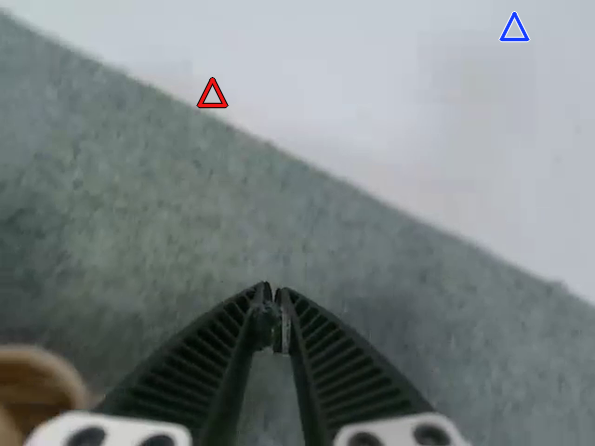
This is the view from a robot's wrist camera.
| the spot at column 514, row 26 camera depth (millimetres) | 256 |
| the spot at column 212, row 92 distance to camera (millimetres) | 334 |
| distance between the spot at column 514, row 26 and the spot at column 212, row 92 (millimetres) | 213 |
